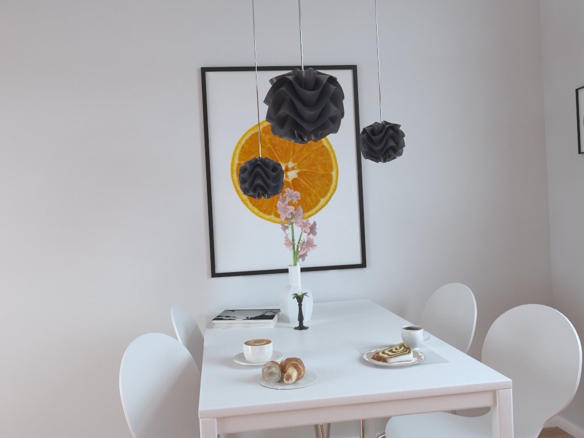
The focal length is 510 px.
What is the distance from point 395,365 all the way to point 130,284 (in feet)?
4.84

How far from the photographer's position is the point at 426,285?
2683mm

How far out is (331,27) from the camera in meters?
2.62

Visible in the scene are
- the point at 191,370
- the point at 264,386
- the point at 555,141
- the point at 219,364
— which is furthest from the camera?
the point at 555,141

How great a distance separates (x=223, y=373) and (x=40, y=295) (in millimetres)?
1348

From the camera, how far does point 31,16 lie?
2.44 m

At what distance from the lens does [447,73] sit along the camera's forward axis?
8.84ft

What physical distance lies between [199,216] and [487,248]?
1.55 m

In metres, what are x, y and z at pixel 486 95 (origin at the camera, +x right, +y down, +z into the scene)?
(1.13, -0.63, 2.72)

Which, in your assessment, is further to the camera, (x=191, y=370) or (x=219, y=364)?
(x=191, y=370)

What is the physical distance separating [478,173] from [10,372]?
2578 millimetres

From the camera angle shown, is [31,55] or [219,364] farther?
[31,55]

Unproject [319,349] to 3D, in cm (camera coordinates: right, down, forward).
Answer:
(15, 47, 174)

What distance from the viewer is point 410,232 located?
8.77ft

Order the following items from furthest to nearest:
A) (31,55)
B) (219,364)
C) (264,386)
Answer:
(31,55) → (219,364) → (264,386)

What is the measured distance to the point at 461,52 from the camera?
2705 millimetres

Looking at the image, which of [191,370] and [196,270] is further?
[196,270]

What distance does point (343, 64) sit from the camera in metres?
2.63

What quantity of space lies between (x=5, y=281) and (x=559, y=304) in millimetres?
2841

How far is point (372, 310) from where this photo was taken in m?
2.33

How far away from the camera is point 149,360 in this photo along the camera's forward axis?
1637 mm

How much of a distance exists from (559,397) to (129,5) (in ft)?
8.07

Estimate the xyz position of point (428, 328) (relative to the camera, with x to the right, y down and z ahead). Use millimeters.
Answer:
(747, 570, 2495)
